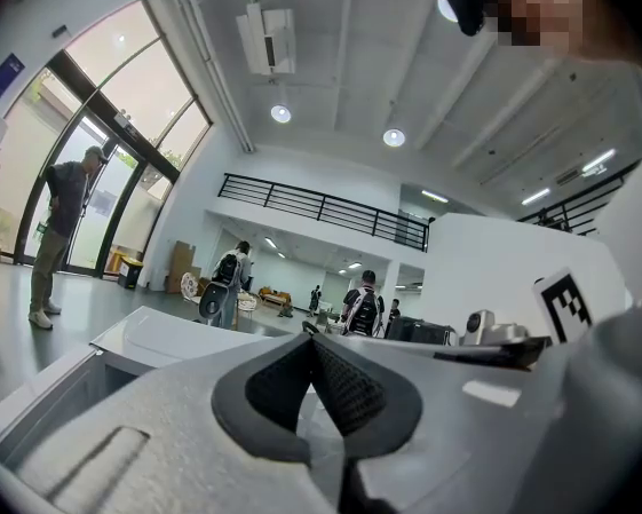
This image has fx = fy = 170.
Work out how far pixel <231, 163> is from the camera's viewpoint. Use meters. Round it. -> 4.51 meters
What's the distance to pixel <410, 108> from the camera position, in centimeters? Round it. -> 316 centimeters
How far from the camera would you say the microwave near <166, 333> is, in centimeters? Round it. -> 29 centimeters
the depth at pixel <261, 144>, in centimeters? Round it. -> 454 centimeters
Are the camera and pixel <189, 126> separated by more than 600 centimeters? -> no
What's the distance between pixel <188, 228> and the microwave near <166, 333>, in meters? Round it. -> 4.65 meters
